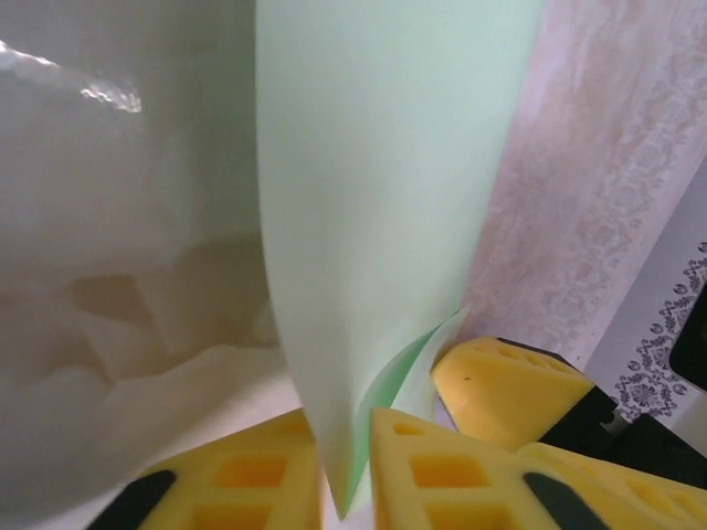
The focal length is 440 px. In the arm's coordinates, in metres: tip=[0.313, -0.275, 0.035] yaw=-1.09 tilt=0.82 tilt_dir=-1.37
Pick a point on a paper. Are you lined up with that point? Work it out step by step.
Paper: pixel (376, 167)
Going straight down, the gripper lands at: (288, 373)
Gap right in the picture: about 0.028 m
Gap up in the picture: about 0.045 m
Picture right, in the arm's axes = (cos(yaw), sin(yaw)) = (cos(-1.09), sin(-1.09)) = (0.462, -0.887)
Picture up, in the arm's axes = (-sin(yaw), cos(yaw)) = (0.887, 0.462)
Move = gap right * picture right + gap up * picture up = 0.028 * (0.462, -0.887) + 0.045 * (0.887, 0.462) = (0.053, -0.004) m
Target = tip + move = (0.313, -0.275) + (0.053, -0.004) = (0.366, -0.279) m
Distance to move = sqrt(0.053^2 + (-0.004)^2) = 0.053 m
Lined up (within 0.02 m)? 0.053 >= 0.02, so no
